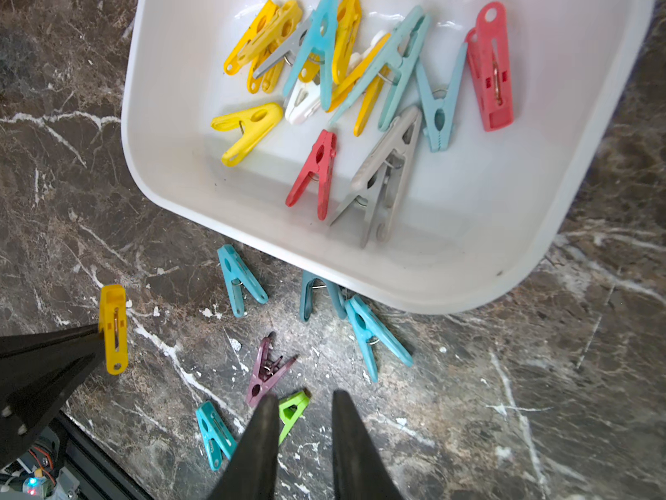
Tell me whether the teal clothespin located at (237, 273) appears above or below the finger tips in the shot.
above
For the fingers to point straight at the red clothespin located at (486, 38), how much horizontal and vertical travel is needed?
9.2 centimeters right and 11.3 centimeters up
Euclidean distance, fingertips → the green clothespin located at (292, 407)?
15.3 centimeters
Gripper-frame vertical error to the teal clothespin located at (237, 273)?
3.0 centimeters down
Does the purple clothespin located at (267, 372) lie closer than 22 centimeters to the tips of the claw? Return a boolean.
true
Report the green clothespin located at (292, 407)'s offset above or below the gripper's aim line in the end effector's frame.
12.4 centimeters down
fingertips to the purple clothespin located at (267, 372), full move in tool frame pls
3.1 centimeters left, 9.9 centimeters down and 10.0 centimeters forward
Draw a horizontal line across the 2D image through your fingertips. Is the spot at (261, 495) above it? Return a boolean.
false
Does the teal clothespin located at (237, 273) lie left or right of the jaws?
left
